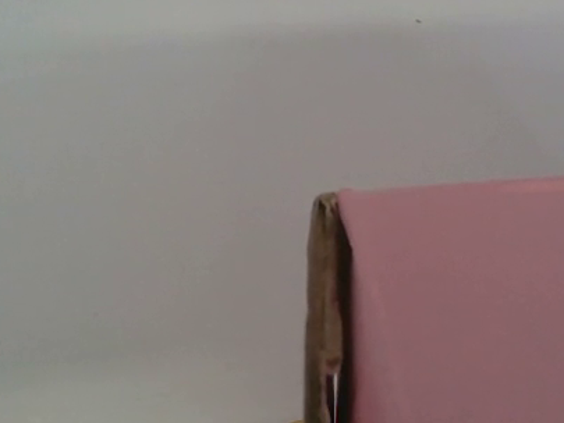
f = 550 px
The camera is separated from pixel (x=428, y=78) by 265 mm.
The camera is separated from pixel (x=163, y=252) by 218 mm.
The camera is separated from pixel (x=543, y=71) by 276 mm.
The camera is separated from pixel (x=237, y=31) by 262 mm.
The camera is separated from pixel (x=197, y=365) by 204 mm.
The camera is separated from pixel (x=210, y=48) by 256 mm.
